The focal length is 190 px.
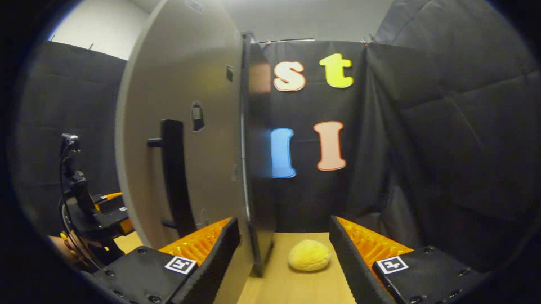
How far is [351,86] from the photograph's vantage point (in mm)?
964

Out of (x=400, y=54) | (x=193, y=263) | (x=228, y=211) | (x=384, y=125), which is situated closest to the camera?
(x=193, y=263)

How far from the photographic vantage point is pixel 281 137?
1002 millimetres

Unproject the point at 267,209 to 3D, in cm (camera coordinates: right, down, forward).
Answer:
(-1.4, 25.2, 66.5)

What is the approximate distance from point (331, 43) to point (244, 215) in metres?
1.294

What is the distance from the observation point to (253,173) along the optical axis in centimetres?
50.4

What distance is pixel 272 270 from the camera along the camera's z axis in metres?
0.606

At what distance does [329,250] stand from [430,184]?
19.96 inches

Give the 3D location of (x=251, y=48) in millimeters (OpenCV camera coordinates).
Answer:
(-67, -364, 469)

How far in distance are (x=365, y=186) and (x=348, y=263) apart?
0.995 metres

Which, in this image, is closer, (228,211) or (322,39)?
(228,211)

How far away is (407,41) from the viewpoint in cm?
42.4

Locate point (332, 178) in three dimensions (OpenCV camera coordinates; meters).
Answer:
(0.363, 0.181, 0.993)

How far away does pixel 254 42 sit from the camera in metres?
0.495

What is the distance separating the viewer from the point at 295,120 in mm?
1032

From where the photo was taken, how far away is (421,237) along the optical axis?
1.612 feet

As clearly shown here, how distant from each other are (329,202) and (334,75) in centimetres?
90.1

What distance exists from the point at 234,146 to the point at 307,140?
26.57 inches

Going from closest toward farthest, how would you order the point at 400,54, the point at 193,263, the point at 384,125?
the point at 193,263 → the point at 400,54 → the point at 384,125

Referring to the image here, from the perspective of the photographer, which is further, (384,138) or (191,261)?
(384,138)

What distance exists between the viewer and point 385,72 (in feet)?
2.351

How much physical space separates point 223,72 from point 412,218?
39.99 inches

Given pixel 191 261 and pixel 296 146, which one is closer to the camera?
pixel 191 261
